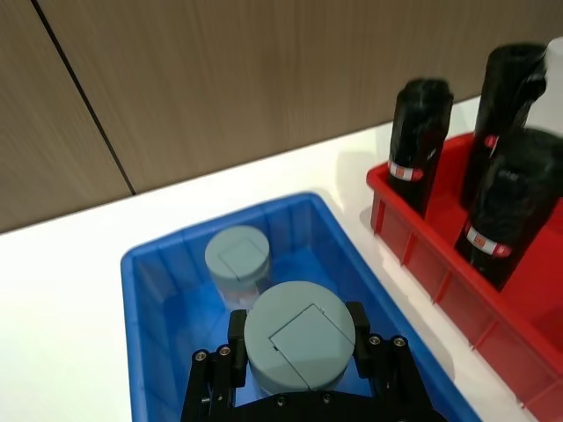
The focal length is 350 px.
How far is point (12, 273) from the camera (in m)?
0.36
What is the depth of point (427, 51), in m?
0.47
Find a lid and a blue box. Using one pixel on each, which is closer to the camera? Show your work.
Lid: pixel (300, 333), depth ≈ 15.7 cm
Blue box: pixel (177, 316), depth ≈ 30.7 cm
Depths: 15.7 < 30.7
Answer: lid
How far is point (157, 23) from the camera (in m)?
0.34
